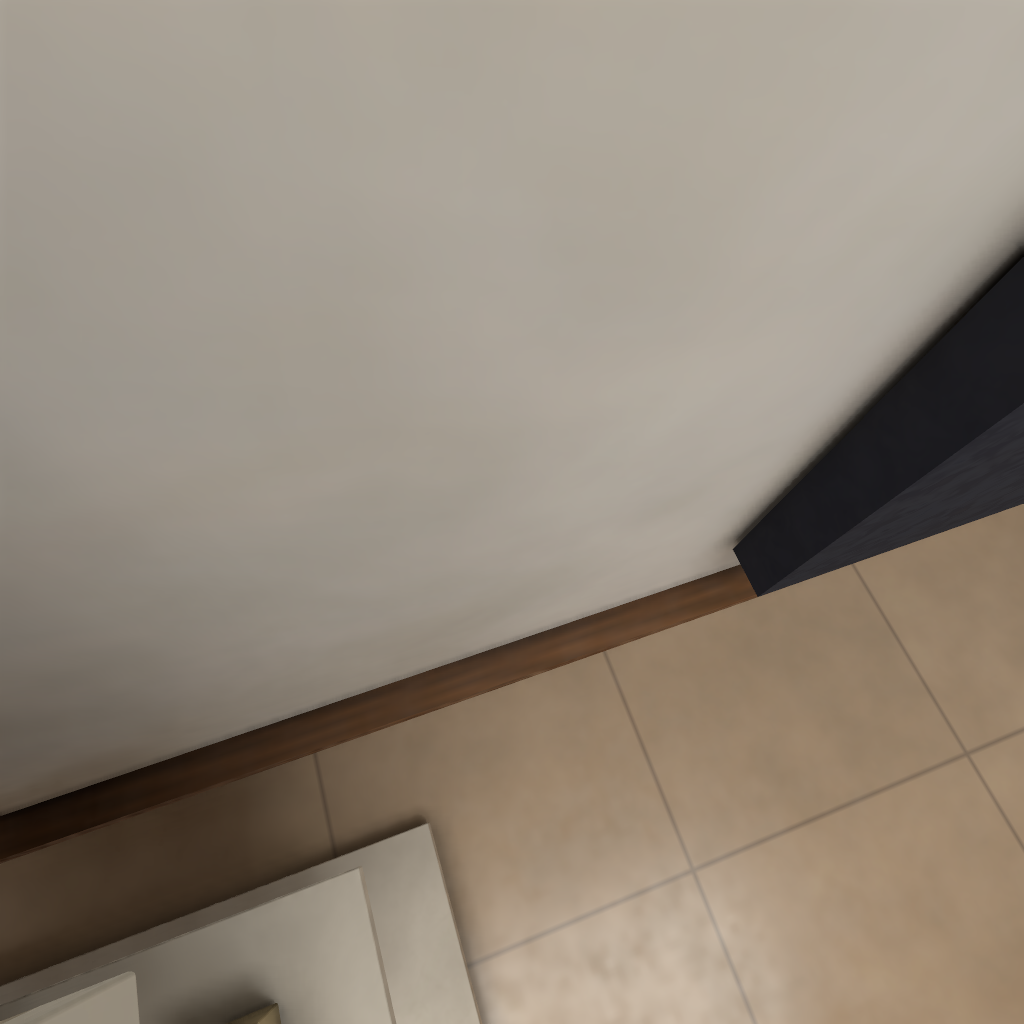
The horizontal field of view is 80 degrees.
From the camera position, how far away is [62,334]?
9.41 inches

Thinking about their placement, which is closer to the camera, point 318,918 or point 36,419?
point 36,419

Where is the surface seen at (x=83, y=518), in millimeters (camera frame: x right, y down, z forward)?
(-242, 4, 346)

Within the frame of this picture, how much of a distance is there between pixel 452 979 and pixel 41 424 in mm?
1071

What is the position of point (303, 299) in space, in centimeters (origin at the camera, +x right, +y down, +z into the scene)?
(-8.9, -9.1, 26.3)

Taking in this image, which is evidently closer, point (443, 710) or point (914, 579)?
point (443, 710)

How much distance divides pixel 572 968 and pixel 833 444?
957 mm

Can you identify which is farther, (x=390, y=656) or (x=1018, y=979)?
(x=1018, y=979)

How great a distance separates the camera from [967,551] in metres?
1.38

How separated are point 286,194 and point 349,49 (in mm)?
53

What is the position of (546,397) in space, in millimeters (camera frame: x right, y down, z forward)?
(22, -74, 397)

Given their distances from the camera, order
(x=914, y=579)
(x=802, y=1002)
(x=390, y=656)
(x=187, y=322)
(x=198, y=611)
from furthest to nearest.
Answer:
(x=914, y=579), (x=802, y=1002), (x=390, y=656), (x=198, y=611), (x=187, y=322)

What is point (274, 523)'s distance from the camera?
42.3 cm

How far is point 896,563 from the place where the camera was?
4.484ft

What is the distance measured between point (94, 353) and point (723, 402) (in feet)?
1.37

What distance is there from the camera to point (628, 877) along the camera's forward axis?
110.0 cm

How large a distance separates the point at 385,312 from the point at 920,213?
316mm

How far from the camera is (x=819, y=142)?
0.28 metres

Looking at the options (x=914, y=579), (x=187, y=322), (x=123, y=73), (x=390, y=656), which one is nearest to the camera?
(x=123, y=73)

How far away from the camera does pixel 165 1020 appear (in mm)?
547

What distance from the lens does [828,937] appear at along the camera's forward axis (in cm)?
107.1

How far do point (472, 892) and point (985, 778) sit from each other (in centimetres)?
100.3

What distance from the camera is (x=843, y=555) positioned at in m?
0.82
